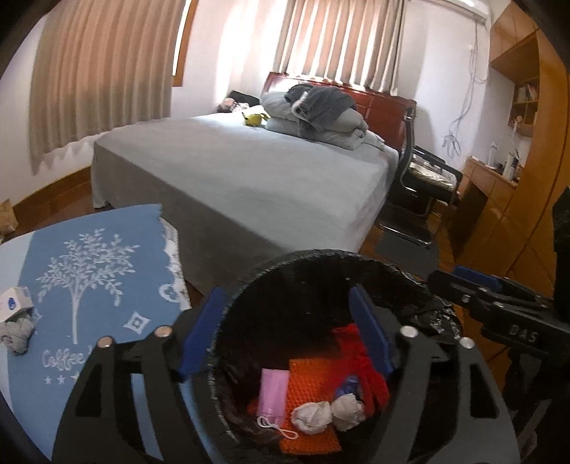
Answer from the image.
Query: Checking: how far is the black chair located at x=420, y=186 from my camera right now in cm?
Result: 126
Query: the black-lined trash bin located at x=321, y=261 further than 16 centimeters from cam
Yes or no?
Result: Yes
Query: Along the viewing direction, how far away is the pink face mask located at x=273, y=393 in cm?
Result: 24
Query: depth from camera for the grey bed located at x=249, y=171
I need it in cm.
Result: 68
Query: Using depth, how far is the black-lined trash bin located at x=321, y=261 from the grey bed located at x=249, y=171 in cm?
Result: 47
